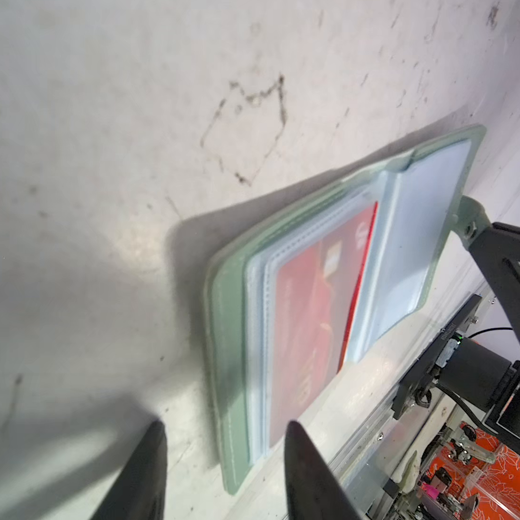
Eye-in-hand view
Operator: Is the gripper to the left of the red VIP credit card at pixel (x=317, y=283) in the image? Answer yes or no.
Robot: yes
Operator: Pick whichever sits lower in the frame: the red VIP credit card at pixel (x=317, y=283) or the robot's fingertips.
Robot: the robot's fingertips
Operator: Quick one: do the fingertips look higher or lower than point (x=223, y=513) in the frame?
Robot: higher
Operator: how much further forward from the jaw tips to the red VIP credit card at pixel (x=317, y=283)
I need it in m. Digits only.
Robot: 0.030
